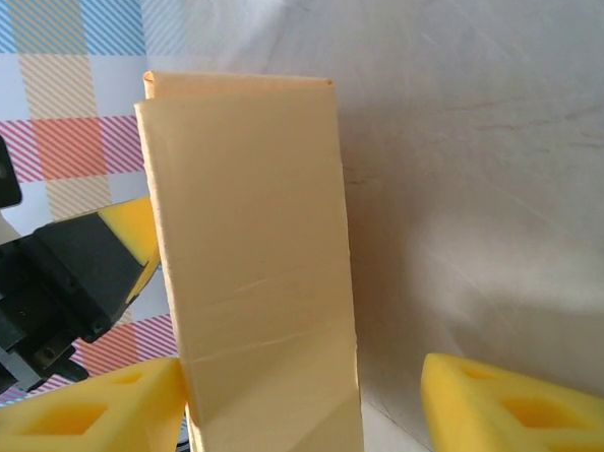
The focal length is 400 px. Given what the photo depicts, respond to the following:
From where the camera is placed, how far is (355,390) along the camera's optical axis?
10.1 centimetres

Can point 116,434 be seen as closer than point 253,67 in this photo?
Yes

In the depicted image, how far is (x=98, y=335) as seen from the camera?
0.689ft

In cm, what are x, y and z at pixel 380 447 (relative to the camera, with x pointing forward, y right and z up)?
(14.2, 2.8, -7.9)

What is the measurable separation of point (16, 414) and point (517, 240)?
9.7 centimetres

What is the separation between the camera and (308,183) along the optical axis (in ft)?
0.285

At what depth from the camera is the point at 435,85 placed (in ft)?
0.309

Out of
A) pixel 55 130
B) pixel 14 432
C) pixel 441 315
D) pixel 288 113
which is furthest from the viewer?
pixel 55 130

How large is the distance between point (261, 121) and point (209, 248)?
0.092ft

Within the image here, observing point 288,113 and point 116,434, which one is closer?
point 116,434

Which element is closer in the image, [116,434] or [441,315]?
[116,434]

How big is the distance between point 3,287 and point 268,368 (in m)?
0.156

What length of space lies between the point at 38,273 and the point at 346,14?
192 millimetres

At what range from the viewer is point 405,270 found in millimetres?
115

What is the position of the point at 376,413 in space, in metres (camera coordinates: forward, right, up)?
(0.142, 0.026, -0.067)

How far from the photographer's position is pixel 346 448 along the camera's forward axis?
103mm

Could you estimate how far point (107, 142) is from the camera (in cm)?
60.3

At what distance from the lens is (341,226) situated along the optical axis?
0.299 feet

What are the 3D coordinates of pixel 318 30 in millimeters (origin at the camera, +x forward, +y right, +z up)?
(137, 6, 67)

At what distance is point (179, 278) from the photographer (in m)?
0.081

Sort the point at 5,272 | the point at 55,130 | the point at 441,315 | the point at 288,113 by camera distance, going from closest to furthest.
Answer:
the point at 288,113 < the point at 441,315 < the point at 5,272 < the point at 55,130

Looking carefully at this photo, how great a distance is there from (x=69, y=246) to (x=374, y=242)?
15.5cm

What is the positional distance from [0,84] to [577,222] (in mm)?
674
